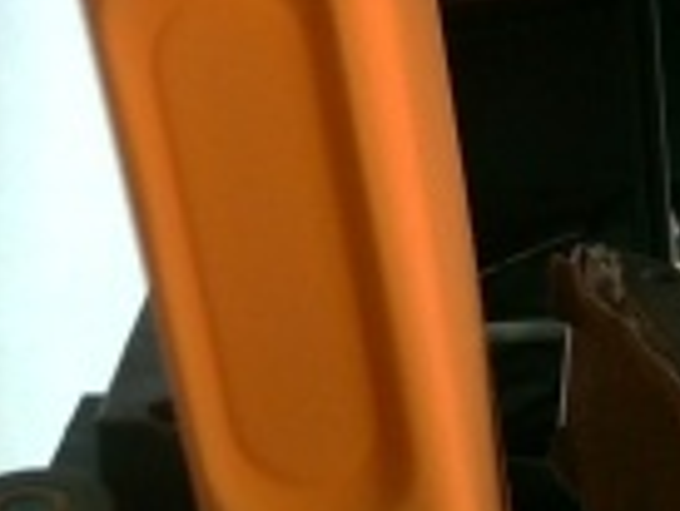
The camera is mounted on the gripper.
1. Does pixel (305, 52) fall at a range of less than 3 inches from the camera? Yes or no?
Yes.
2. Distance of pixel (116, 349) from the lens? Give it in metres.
0.283 metres or so.
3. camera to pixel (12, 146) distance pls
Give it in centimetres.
Close to 24.9 centimetres.
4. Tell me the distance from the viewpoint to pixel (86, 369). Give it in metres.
Maybe 0.269 metres.
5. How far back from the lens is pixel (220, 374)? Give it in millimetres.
Depth: 41 millimetres.
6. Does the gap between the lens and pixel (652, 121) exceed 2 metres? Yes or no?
No.
